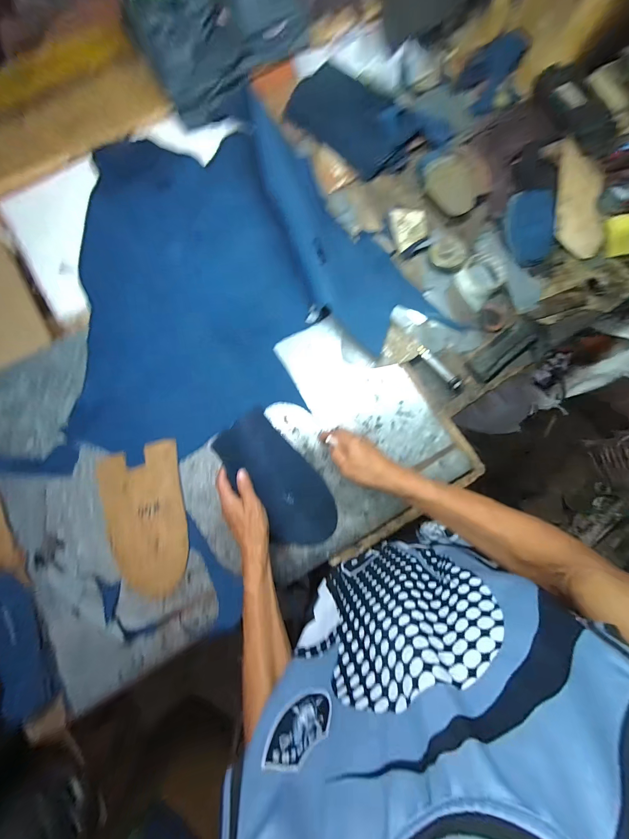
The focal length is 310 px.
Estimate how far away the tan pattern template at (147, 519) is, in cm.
54.4
